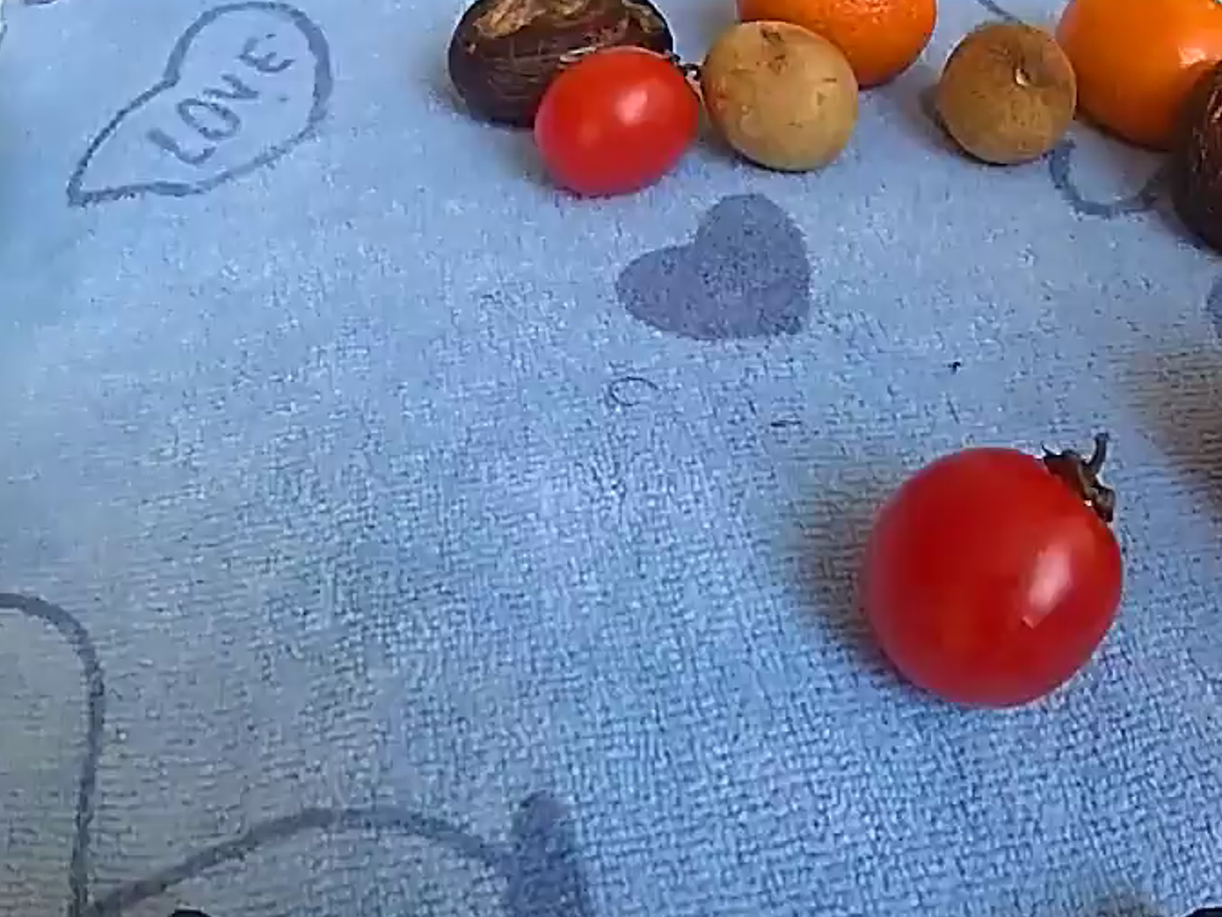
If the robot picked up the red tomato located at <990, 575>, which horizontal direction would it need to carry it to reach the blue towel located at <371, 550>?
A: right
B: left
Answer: B
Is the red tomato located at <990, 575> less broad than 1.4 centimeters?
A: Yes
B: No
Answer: B
